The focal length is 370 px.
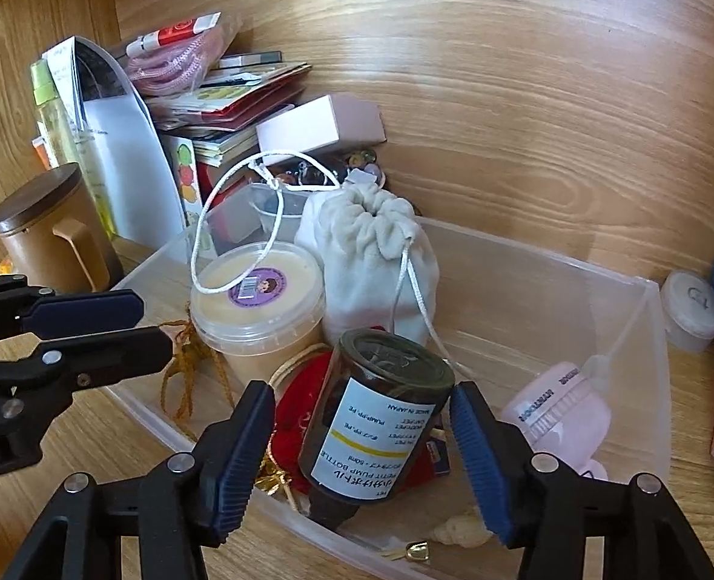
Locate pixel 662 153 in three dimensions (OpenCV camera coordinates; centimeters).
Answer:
(21.8, -9.9, 18.7)

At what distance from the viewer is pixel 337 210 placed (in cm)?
16.0

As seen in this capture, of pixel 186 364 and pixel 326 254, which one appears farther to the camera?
pixel 186 364

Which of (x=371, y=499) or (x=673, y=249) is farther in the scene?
(x=673, y=249)

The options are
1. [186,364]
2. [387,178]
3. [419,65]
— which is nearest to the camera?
[186,364]

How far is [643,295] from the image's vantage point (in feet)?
0.482

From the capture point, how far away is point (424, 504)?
6.06 inches

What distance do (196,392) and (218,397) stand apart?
0.054 feet

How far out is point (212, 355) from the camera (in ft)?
0.714

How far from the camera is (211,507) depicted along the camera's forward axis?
0.209 ft

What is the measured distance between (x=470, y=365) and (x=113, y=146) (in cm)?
34.4

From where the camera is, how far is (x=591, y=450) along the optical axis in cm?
11.3

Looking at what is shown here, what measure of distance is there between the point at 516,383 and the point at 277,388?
0.441 ft

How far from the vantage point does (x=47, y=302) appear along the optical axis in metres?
0.119

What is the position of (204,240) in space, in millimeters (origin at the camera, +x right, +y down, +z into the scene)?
(-94, -31, 217)

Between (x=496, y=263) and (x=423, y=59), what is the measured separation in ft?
0.553

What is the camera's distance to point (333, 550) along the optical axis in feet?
0.271

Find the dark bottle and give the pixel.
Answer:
(375, 417)
